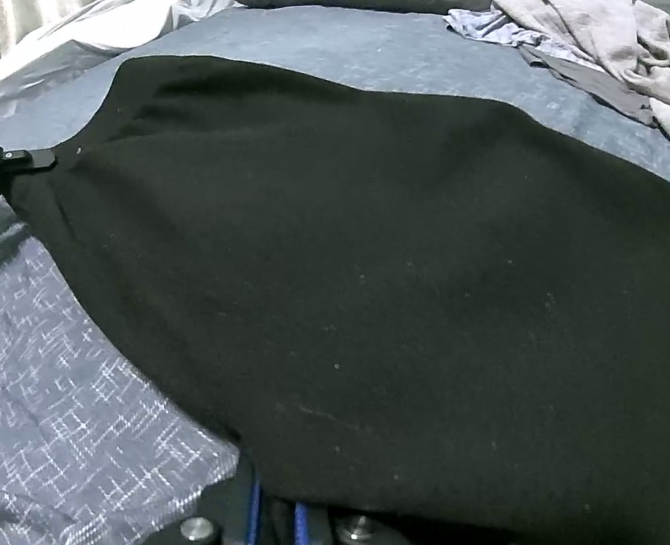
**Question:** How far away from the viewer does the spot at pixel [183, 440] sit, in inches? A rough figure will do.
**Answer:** 5 in

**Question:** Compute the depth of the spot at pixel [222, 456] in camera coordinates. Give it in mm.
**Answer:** 128 mm

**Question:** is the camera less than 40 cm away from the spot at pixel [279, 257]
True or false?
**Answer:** True

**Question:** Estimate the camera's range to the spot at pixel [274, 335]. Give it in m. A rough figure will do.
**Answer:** 0.15 m

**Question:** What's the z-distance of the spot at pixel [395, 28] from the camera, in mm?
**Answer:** 560 mm

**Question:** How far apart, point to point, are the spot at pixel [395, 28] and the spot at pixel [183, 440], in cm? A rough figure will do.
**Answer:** 64 cm

